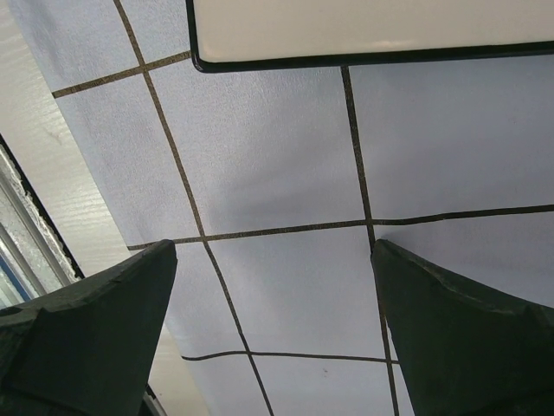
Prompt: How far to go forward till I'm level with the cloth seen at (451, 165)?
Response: 0.010 m

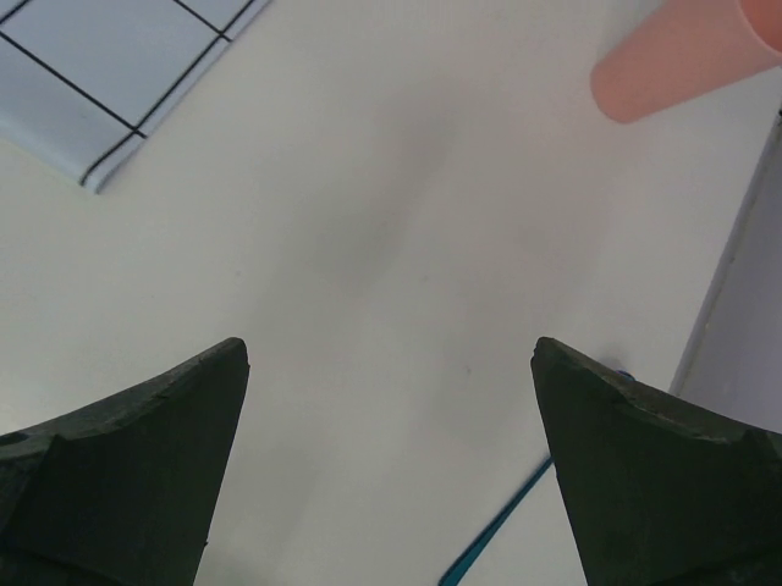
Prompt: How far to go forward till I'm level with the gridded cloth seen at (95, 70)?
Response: 0.186 m

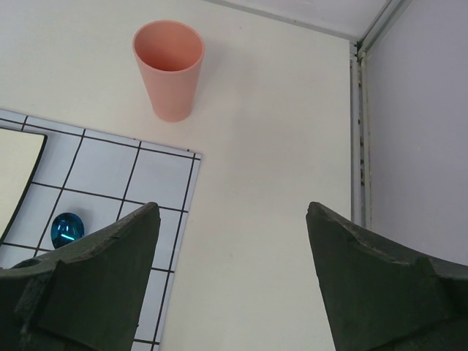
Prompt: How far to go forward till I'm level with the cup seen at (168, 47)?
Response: 0.306 m

